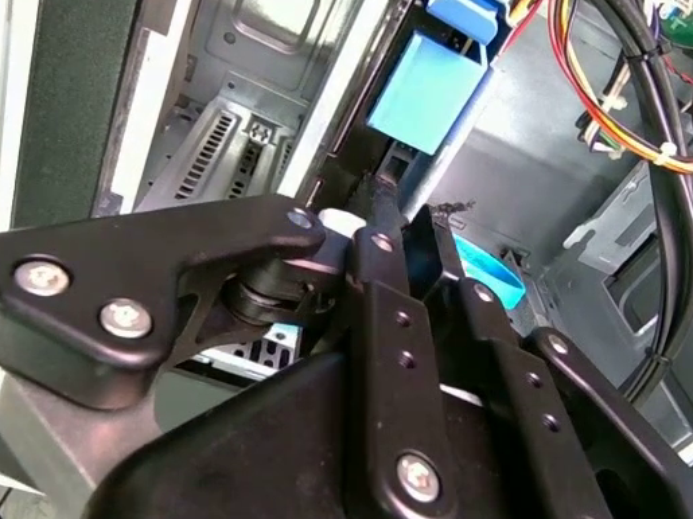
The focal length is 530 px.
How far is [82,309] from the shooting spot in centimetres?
6.8

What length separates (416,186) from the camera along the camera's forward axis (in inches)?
6.14

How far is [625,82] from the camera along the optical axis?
0.218 m

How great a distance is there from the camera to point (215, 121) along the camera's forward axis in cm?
26.9

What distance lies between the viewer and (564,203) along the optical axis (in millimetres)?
331

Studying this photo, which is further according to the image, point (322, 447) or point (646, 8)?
point (646, 8)

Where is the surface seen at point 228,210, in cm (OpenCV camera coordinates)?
(-2.3, -0.9, 10.2)

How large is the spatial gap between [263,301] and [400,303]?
0.028 meters

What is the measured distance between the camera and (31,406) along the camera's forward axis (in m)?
0.066

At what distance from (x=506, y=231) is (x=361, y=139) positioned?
22.1cm

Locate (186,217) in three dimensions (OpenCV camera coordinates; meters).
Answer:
(-0.028, -0.008, 0.095)

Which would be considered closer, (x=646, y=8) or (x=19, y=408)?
(x=19, y=408)

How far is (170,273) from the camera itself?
81mm

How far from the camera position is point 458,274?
0.419 feet

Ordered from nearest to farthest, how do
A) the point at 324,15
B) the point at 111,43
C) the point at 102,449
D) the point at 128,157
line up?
the point at 102,449
the point at 111,43
the point at 128,157
the point at 324,15

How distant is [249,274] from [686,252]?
0.187 meters

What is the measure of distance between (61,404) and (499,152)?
0.939 feet

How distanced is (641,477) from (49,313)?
0.098m

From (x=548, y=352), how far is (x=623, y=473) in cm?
2.7

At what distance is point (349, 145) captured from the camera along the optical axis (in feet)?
0.482

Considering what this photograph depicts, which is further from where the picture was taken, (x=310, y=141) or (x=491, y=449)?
(x=310, y=141)

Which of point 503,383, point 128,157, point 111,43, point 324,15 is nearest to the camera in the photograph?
point 503,383

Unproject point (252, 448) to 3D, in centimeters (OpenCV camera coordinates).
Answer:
(-1.2, 2.3, 6.5)
